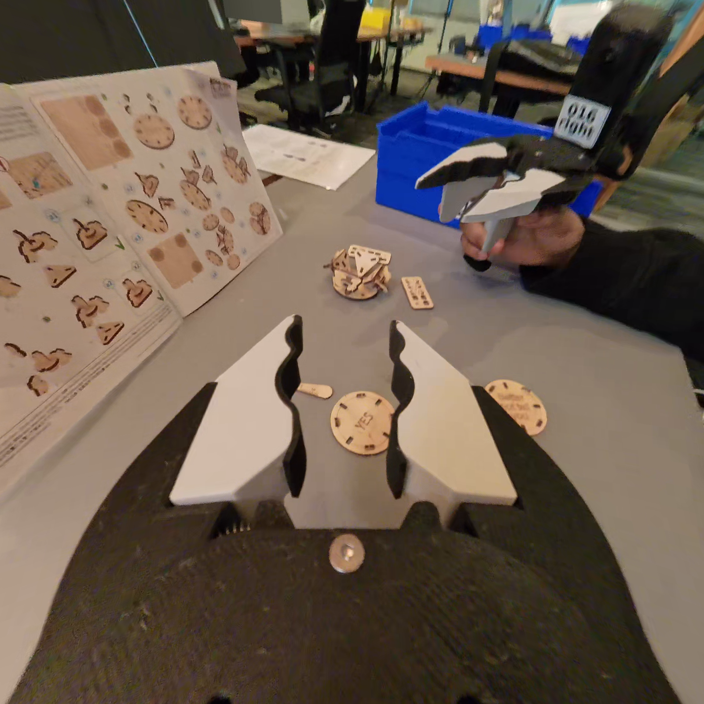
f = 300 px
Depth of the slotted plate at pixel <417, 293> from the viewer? Depth: 33.5 centimeters.
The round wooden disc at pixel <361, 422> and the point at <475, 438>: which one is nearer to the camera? The point at <475, 438> is closer.
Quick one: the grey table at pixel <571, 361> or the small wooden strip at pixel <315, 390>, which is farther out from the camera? The grey table is more distant.
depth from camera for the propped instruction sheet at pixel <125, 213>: Around 22.7 centimeters.
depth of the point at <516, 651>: The depth is 4.0 centimeters.
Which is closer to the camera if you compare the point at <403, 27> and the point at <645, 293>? Going with the point at <645, 293>.
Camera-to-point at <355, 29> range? Somewhere near 178.6 centimeters.
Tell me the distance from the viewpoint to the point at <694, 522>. 20.5 centimeters, roughly.
